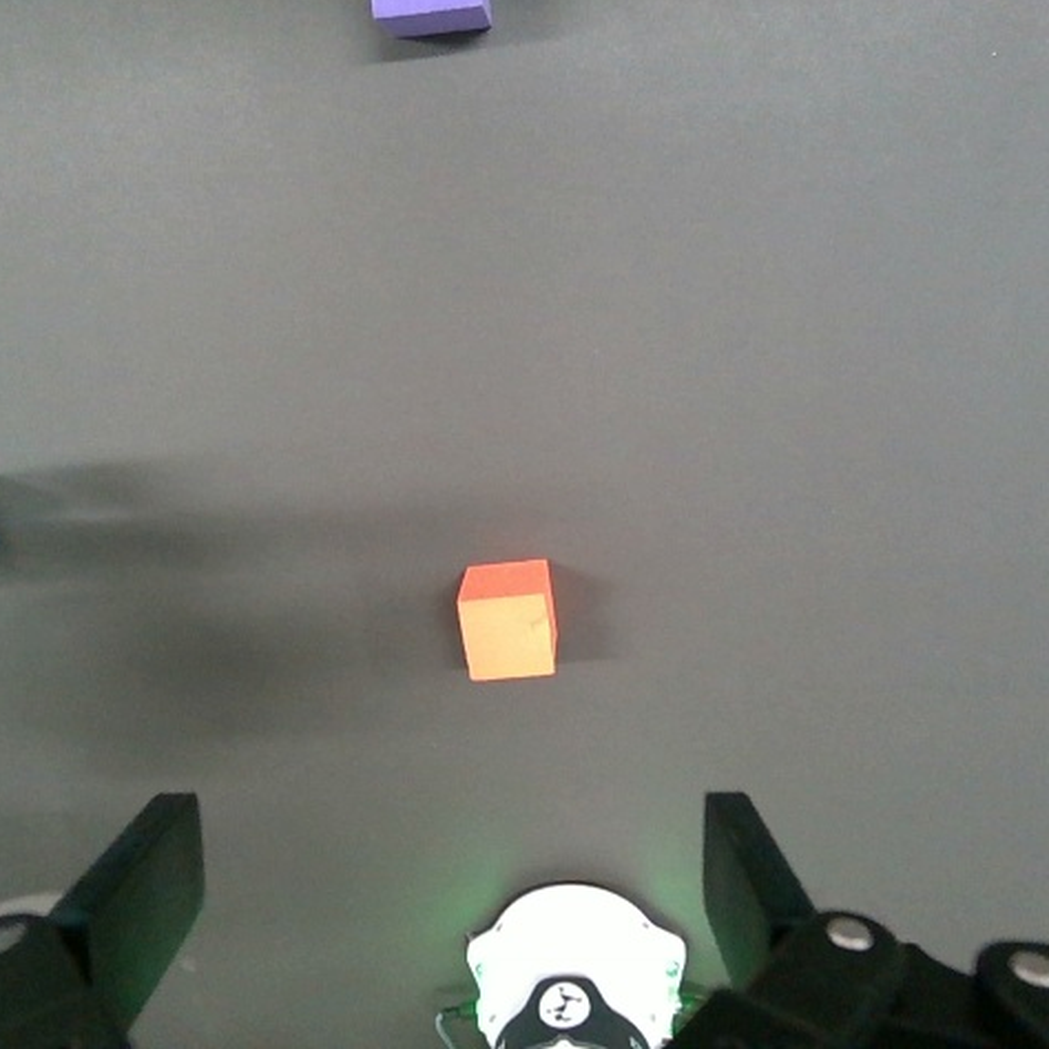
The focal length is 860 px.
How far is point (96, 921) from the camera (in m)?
0.115
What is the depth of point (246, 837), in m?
0.748
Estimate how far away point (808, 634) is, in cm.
63.6
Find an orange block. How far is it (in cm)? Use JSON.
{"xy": [503, 596], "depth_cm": 59.0}
